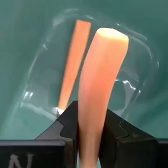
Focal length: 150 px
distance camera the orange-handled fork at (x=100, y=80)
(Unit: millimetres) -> 61 mm
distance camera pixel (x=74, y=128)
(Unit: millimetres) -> 68 mm
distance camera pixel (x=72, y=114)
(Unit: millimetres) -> 82 mm
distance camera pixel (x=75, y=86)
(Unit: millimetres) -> 194 mm
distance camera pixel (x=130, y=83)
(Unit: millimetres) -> 194 mm
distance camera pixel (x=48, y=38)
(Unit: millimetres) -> 190 mm
